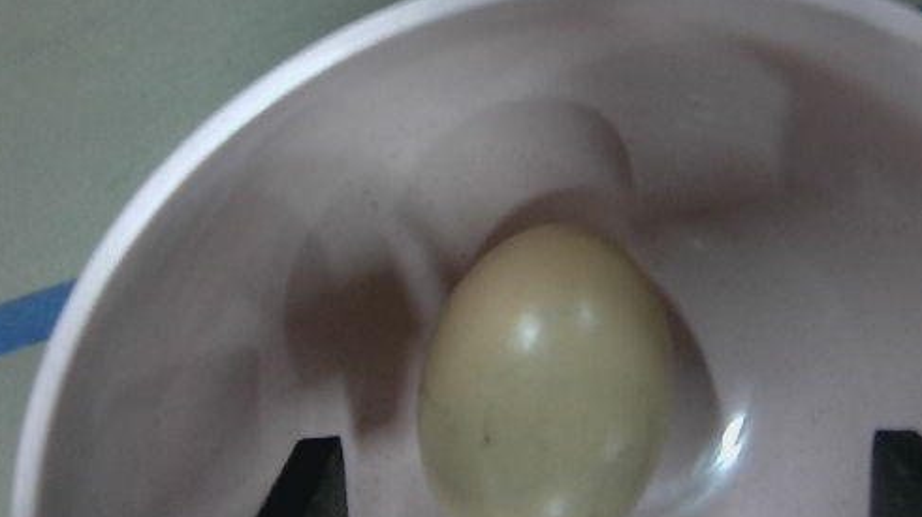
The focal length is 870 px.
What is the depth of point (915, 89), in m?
0.16
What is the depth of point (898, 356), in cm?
16.5
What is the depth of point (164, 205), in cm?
14.9
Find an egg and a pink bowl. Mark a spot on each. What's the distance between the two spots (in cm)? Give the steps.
Egg: at (544, 391), depth ≈ 13.9 cm
Pink bowl: at (830, 162), depth ≈ 16.2 cm
Gap in the image plane ≈ 6.5 cm
Depth gap = 16.2 - 13.9 = 2.3 cm
Total distance = √(gap in the image plane² + depth gap²) = √(6.5² + 2.3²) = 6.9 cm
